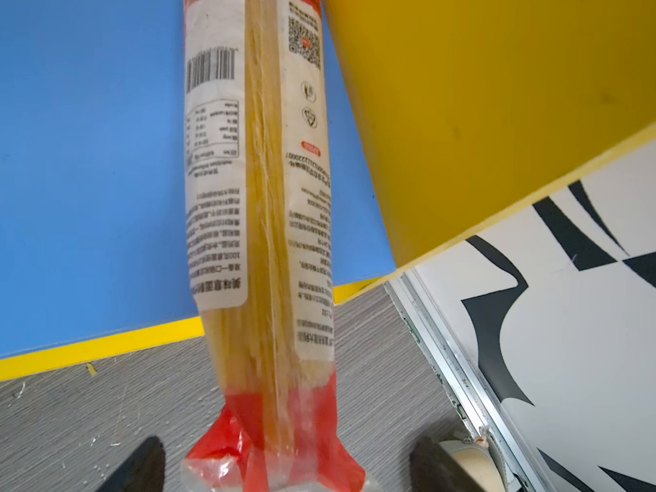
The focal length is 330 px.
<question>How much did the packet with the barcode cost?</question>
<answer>I can't tell what the packet cost from this photo.</answer>
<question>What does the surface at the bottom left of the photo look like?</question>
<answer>A grey, finely streaked surface</answer>
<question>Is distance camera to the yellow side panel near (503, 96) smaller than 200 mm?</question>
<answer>Yes.</answer>
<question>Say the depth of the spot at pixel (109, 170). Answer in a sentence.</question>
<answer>The distance from the camera to the spot at pixel (109, 170) is 169 mm.</answer>
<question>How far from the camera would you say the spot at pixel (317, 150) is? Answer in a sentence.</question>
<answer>Seen from the camera, the spot at pixel (317, 150) lies at a depth of 172 mm.</answer>
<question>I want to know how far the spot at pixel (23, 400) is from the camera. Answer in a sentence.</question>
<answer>The spot at pixel (23, 400) is at a depth of 240 mm.</answer>
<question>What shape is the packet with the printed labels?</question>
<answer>It is long and narrow, like a slim tube.</answer>
